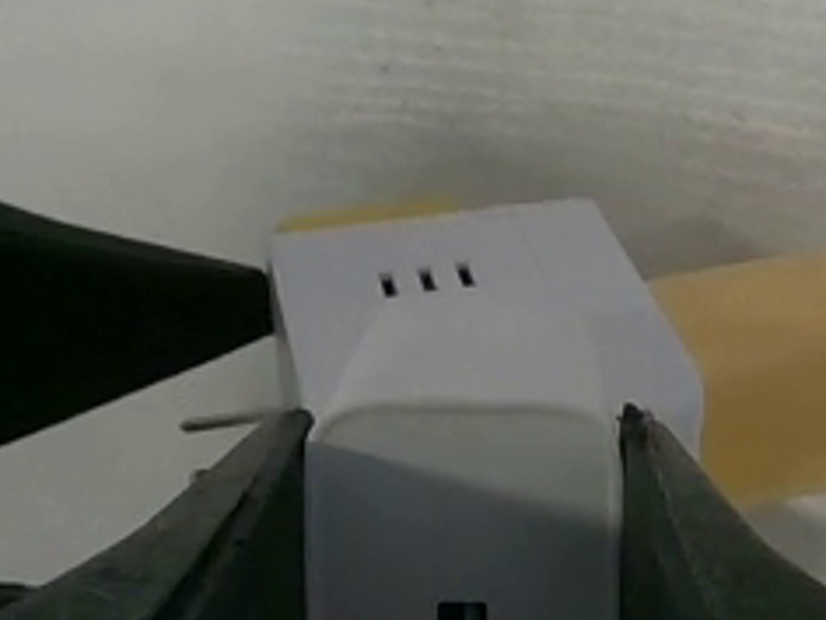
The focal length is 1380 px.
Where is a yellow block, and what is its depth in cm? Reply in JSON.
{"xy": [792, 338], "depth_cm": 23.5}
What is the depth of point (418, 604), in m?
0.139
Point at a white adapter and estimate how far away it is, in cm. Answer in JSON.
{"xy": [467, 348], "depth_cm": 17.8}
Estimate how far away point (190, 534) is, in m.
0.108
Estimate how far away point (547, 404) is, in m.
0.139
